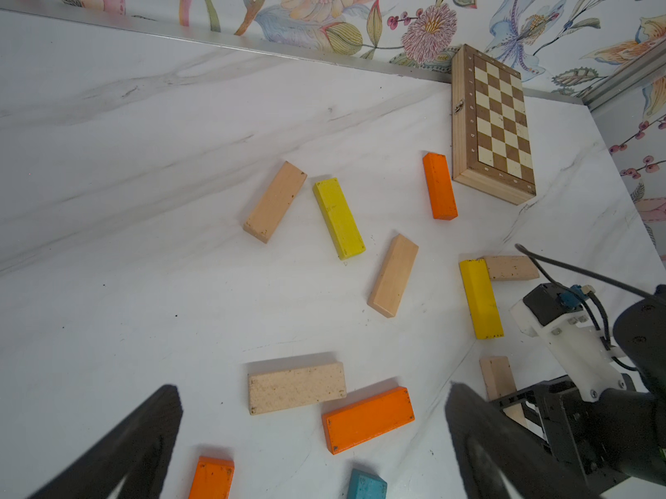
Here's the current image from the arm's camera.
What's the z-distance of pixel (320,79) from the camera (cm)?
38.6 centimetres.
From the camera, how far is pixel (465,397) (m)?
0.092 metres.
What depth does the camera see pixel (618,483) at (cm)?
22.0 centimetres.
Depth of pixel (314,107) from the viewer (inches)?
14.5 inches.
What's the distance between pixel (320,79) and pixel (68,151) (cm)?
30.3 centimetres.
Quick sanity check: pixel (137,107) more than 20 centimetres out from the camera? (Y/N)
Y.
